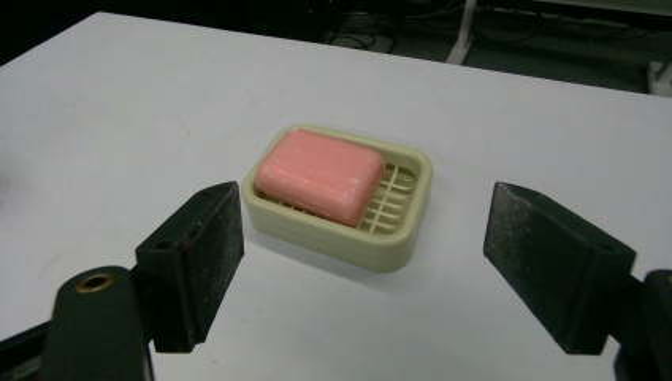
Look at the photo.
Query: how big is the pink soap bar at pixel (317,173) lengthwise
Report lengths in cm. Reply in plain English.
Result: I'd put the pink soap bar at pixel (317,173) at 7.6 centimeters.
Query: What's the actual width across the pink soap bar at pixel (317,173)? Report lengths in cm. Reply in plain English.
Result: Looks like 5.4 centimeters.
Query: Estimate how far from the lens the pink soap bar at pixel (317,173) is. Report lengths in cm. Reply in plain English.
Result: Estimated at 22.3 centimeters.
